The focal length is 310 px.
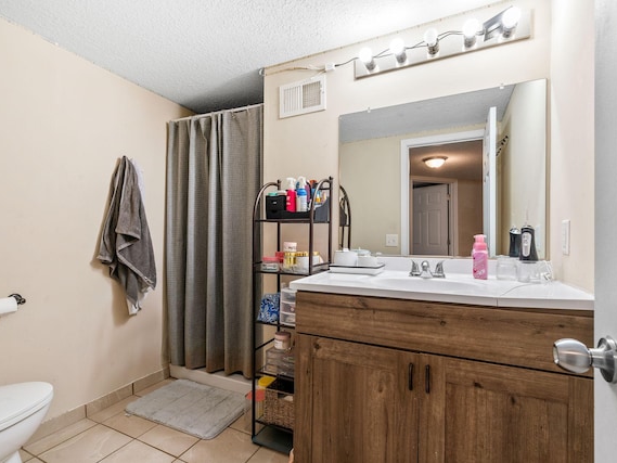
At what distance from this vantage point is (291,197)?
5.80 ft

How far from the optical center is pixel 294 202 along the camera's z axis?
1766mm

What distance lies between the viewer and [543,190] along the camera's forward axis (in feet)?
4.75

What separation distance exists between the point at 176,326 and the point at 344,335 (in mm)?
1728

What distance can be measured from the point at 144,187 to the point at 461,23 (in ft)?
7.49

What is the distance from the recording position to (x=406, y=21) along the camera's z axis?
1663 millimetres

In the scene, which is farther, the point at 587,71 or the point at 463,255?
the point at 463,255

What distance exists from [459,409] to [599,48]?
1.02 metres

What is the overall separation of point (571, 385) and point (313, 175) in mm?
1514

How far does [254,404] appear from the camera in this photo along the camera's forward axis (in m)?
1.73

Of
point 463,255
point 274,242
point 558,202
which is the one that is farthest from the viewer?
point 274,242

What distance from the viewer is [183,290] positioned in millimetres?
2456

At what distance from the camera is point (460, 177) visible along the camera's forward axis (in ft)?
5.33

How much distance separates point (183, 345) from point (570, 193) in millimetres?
2591

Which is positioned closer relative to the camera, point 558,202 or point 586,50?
point 586,50

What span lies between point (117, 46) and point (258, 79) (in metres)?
0.89

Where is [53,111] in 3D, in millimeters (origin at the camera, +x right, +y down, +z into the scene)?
(-1514, -714, 1792)

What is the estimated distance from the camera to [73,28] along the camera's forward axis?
167cm

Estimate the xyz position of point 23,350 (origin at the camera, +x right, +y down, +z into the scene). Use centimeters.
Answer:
(-156, 65, 165)

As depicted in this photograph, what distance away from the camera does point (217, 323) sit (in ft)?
7.65

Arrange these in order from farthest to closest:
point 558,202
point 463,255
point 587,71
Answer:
point 463,255 → point 558,202 → point 587,71

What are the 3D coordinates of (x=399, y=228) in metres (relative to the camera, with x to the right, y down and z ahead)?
(0.51, -0.02, 1.73)

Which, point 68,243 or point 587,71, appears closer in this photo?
point 587,71
